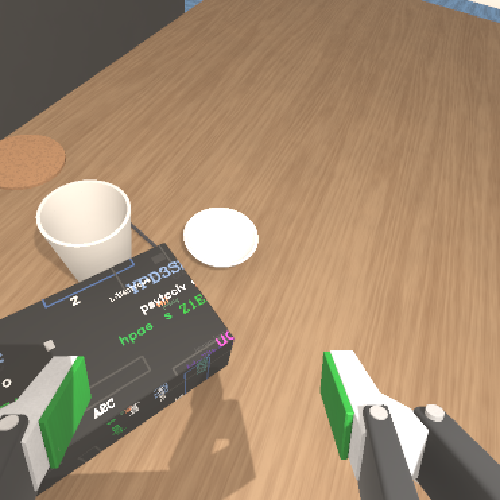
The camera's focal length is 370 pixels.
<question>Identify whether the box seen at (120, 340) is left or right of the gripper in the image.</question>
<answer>Left</answer>
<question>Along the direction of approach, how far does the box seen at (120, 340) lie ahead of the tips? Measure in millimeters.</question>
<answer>Roughly 133 millimeters</answer>
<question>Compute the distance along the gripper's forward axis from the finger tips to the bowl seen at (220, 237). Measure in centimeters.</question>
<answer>Roughly 29.5 centimeters</answer>
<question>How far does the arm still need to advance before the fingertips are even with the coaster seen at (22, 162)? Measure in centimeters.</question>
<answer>Roughly 36.7 centimeters</answer>
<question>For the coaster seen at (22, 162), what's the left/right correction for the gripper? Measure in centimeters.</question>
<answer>25.0 centimeters left</answer>
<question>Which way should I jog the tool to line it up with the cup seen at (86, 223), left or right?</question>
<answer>Left</answer>
